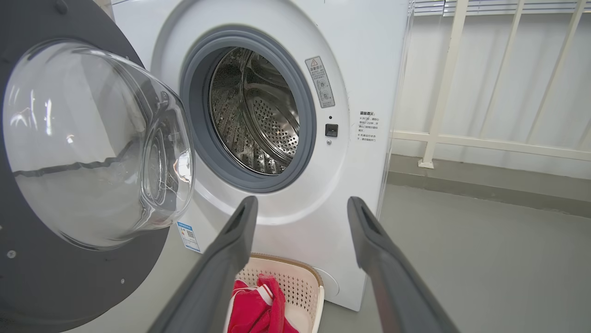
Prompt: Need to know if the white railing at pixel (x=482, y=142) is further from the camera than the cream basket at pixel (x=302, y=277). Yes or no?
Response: yes

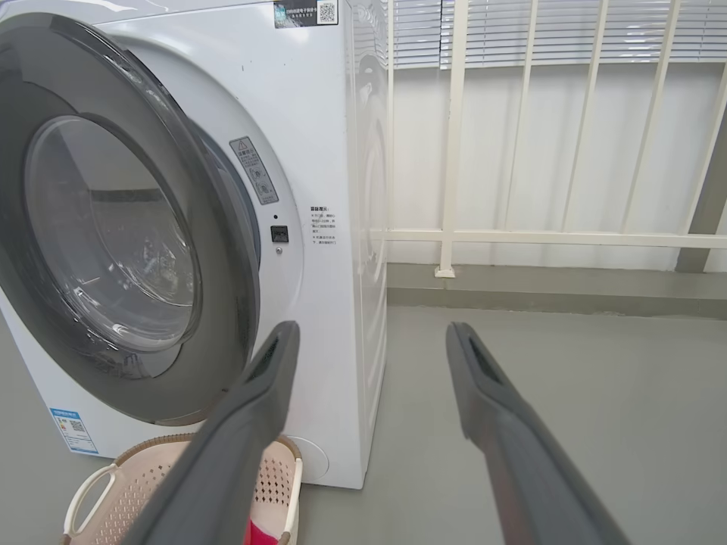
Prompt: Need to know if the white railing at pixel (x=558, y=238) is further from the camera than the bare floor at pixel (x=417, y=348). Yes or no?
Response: yes

